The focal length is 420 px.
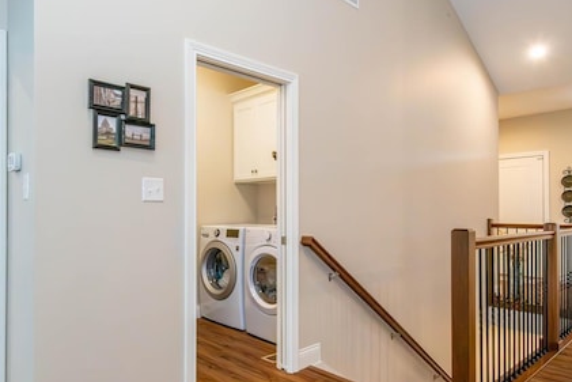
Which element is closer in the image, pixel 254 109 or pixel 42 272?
pixel 42 272

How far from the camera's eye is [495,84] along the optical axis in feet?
19.6

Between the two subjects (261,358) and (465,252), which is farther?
(261,358)

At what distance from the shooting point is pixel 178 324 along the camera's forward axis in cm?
209

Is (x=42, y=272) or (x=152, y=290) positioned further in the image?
(x=152, y=290)

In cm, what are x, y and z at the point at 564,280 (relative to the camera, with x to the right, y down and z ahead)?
(241, 80, 401)

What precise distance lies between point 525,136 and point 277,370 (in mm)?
6528

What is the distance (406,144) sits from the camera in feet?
13.2

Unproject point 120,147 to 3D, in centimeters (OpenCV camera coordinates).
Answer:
(-79, -21, 189)

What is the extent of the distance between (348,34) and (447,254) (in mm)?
2596

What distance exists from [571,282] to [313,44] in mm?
3278

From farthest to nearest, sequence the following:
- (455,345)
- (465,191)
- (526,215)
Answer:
1. (526,215)
2. (465,191)
3. (455,345)

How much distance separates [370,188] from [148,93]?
2082mm

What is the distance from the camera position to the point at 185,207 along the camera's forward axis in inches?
84.8

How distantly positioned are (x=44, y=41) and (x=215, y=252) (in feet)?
8.41

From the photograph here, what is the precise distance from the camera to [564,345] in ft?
12.3

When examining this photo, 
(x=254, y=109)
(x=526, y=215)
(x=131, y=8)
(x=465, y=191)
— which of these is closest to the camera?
(x=131, y=8)

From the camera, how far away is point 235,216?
454 cm

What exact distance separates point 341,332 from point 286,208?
3.58 ft

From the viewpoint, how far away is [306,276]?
2875mm

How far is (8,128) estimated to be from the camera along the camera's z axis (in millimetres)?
1943

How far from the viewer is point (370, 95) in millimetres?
3572

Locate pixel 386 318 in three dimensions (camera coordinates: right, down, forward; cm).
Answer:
(80, 105, 349)
